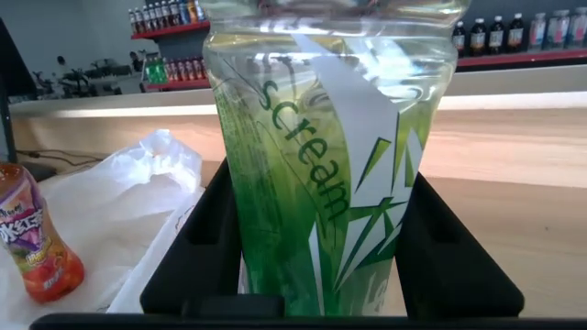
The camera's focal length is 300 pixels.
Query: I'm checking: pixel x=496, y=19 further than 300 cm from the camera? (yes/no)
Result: No.
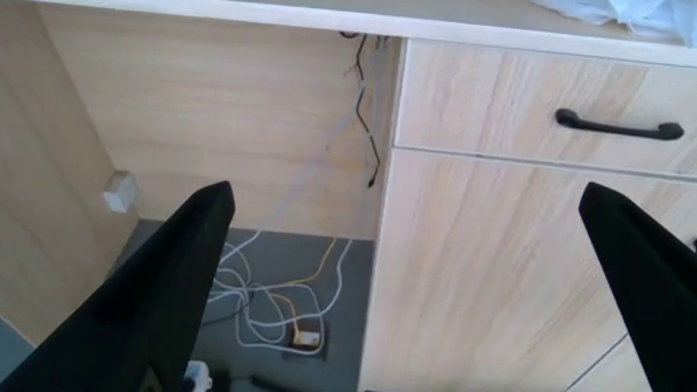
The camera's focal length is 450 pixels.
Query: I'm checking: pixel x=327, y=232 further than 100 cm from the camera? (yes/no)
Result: Yes.
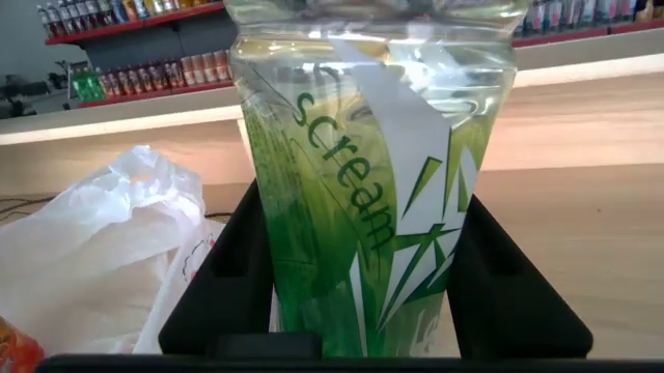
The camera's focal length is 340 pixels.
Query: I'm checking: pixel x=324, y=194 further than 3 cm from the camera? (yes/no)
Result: Yes.
